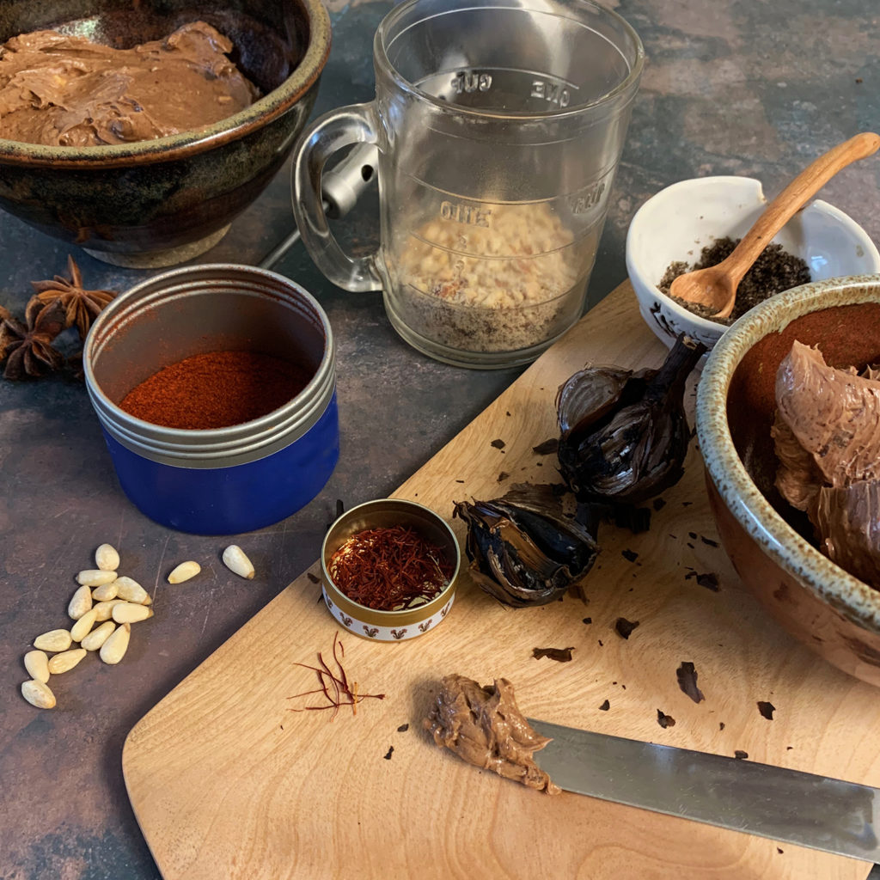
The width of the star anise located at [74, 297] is 24 mm.
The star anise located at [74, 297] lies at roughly 434 mm from the camera.
